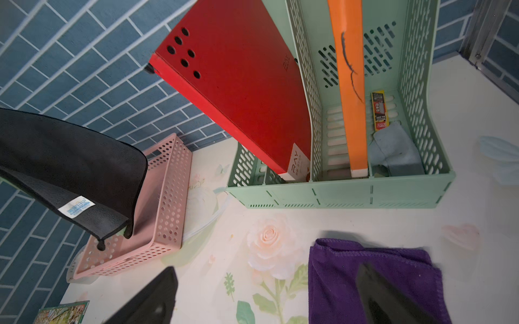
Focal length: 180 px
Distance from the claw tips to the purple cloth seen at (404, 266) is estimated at 25.7 cm.
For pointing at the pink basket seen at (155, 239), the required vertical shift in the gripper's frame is down.
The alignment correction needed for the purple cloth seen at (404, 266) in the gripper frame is 19.3 cm to the right and 13.4 cm down.
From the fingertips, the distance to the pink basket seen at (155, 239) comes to 36.8 cm.
